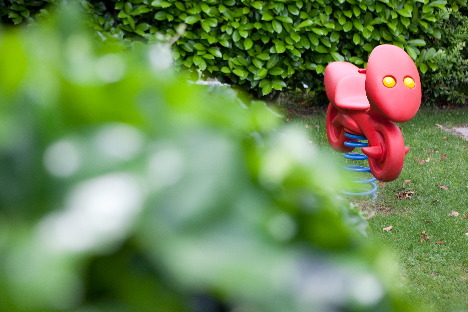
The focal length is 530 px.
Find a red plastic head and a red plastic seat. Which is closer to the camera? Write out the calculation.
Red plastic head: pixel (393, 84), depth ≈ 265.8 cm
Red plastic seat: pixel (352, 93), depth ≈ 301.1 cm
Comparison: 265.8 < 301.1
Closer to the camera: red plastic head
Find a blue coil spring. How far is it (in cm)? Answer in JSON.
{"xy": [358, 169], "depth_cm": 326.9}
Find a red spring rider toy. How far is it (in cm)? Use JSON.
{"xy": [372, 109], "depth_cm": 276.6}
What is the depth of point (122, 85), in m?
1.110
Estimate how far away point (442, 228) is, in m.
3.084
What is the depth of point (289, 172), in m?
1.142
